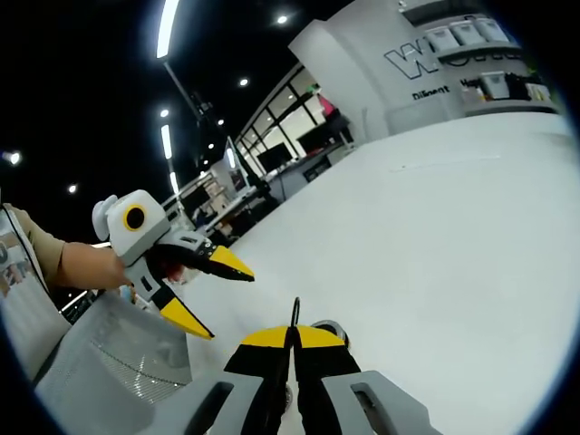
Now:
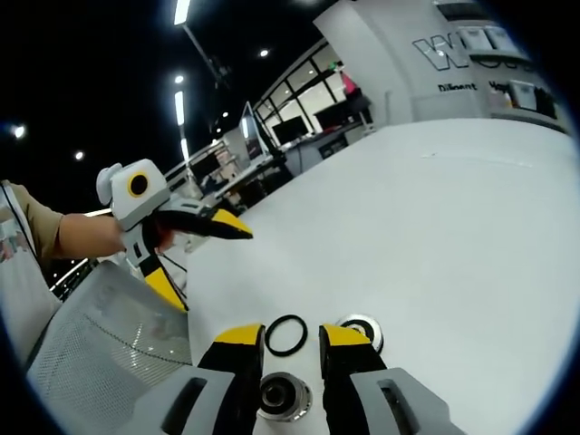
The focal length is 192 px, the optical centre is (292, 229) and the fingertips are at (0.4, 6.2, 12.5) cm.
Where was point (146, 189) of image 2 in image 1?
[143, 222]
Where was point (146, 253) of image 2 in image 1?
[156, 285]
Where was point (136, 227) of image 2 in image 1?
[138, 261]
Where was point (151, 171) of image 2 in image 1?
[147, 202]
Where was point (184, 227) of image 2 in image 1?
[186, 263]
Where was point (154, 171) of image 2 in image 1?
[150, 202]
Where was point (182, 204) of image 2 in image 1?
[181, 237]
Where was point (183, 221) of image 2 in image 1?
[182, 257]
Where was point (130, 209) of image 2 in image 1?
[129, 244]
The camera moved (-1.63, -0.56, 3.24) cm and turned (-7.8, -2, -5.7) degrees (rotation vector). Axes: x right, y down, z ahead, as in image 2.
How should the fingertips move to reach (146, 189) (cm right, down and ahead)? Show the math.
Match in image 1: (143, 222)
Lens distortion: too large to triangulate
Depth by eye ≈ 16.8 cm
Right of the camera ≈ -16.6 cm
Down from the camera ≈ -4.5 cm
Offset = (right, down, depth) − fingertips = (-16.6, -4.5, 16.8) − (0.4, 6.2, 12.5) = (-17.0, -10.7, 4.3) cm
Between the fingers? no
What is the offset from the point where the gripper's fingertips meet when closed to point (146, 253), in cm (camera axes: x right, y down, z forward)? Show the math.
Match in image 1: (156, 285)
Lens distortion: too large to triangulate
Depth by eye ≈ 15.1 cm
Right of the camera ≈ -14.7 cm
Down from the camera ≈ 2.4 cm
Offset = (right, down, depth) − fingertips = (-14.7, 2.4, 15.1) − (0.4, 6.2, 12.5) = (-15.1, -3.8, 2.6) cm
Between the fingers? no
